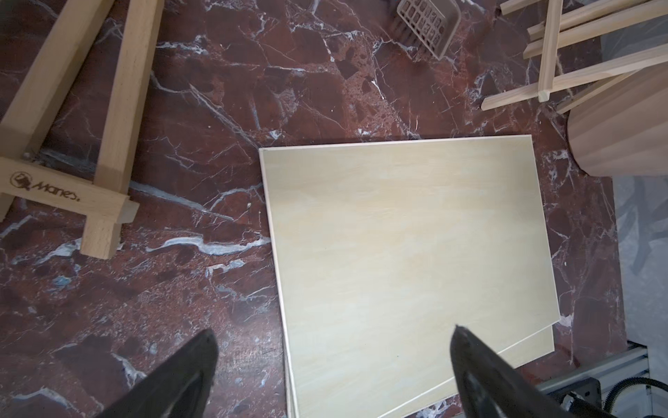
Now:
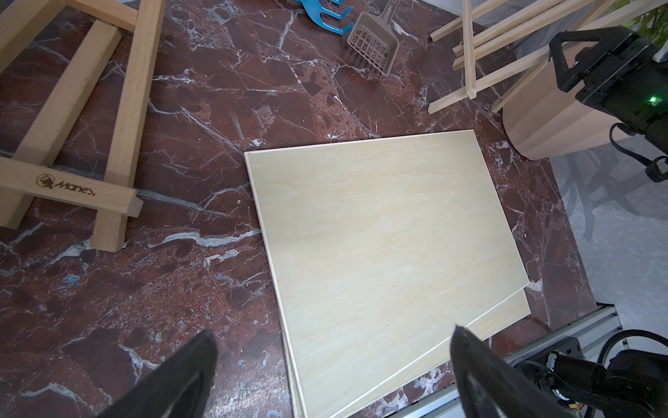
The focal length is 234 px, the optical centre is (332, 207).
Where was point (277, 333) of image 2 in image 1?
[278, 353]
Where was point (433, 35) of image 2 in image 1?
[504, 6]
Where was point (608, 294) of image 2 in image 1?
[643, 335]
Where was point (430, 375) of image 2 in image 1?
[434, 406]
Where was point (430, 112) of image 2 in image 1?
[483, 108]
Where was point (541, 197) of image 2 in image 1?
[593, 221]
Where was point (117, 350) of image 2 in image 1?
[110, 359]
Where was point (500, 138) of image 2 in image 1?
[560, 146]
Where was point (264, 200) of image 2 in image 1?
[278, 207]
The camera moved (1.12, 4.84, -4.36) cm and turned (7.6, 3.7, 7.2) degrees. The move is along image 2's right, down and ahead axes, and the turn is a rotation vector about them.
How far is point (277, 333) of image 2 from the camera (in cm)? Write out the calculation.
In image 1: (278, 353)
Lens distortion: small, but non-square pixels can throw off triangulation
Estimated depth ~ 26.8 cm
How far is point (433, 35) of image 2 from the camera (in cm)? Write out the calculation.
In image 1: (504, 6)
Lens distortion: small, but non-square pixels can throw off triangulation
Estimated depth ~ 51.1 cm
